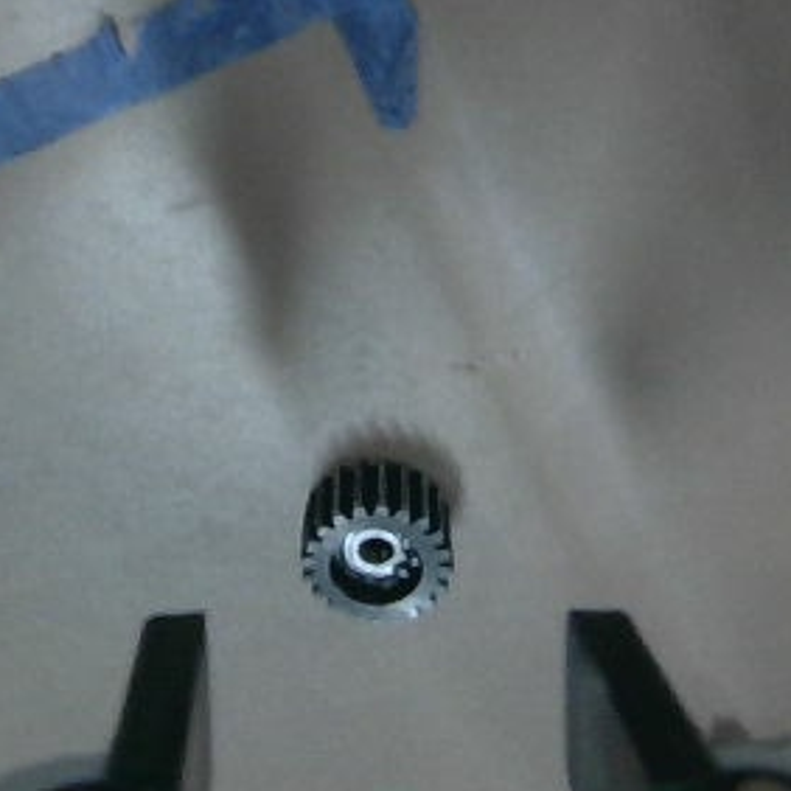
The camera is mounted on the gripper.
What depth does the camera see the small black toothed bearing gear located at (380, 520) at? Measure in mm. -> Roughly 182 millimeters
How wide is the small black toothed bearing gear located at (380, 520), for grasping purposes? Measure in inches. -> Roughly 0.8 inches
